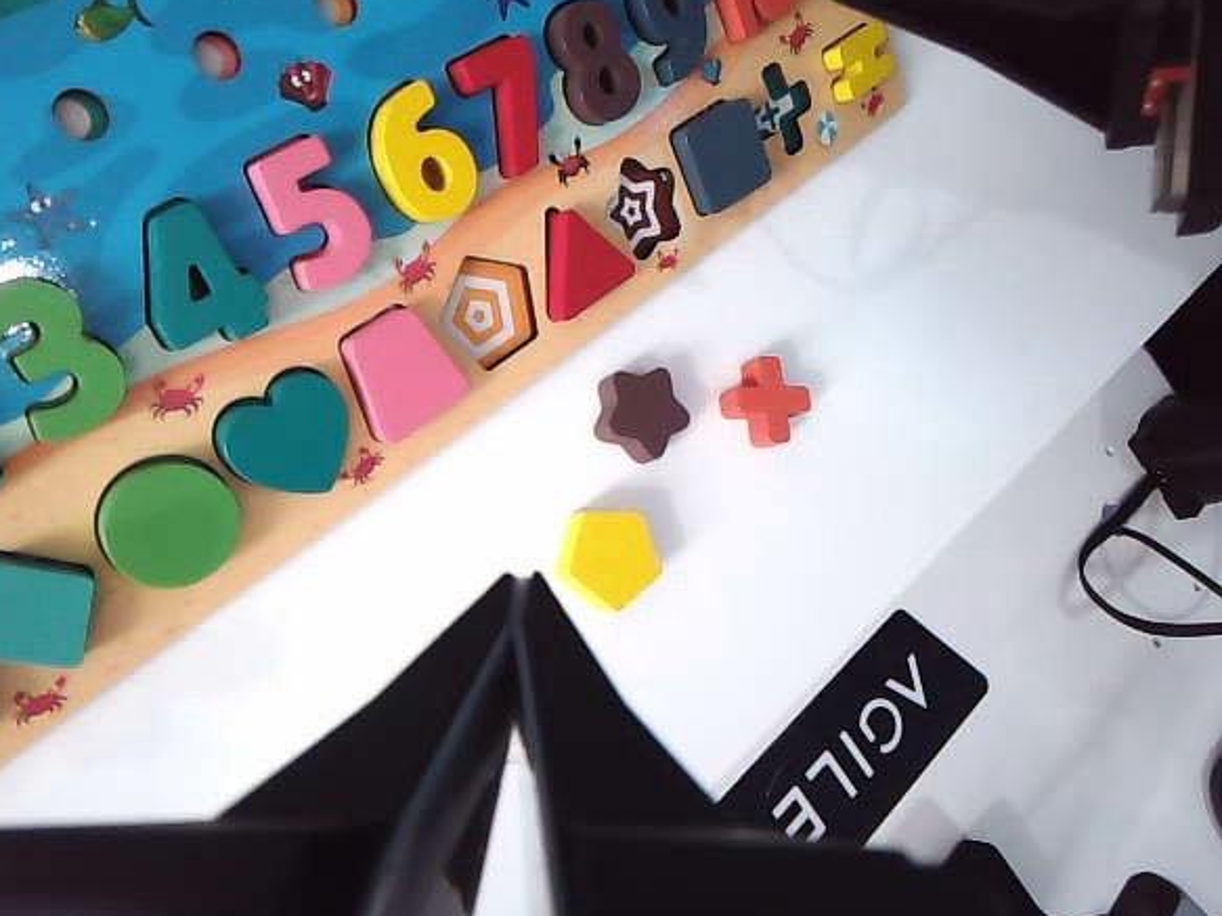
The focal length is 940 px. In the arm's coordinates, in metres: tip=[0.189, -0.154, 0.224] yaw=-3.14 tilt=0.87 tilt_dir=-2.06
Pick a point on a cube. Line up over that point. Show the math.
Cube: at (732, 158)
Where the gripper would land: (306, 669)
Error right in the picture ≈ 0.136 m
Error up in the picture ≈ 0.186 m
Picture right, in the arm's axes = (cos(yaw), sin(yaw)) = (cos(-3.14), sin(-3.14)) = (-1.000, -0.002)
Picture up, in the arm's axes = (-sin(yaw), cos(yaw)) = (0.002, -1.000)
Move = error right × picture right + error up × picture up = 0.136 × (-1.000, -0.002) + 0.186 × (0.002, -1.000) = (-0.136, -0.186) m
Goal = tip + move = (0.189, -0.154) + (-0.136, -0.186) = (0.053, -0.340) m
Length of the move = √((-0.136)² + (-0.186)²) = 0.230 m
Already lined up (within 0.02 m)? 0.230 ≥ 0.02, so no
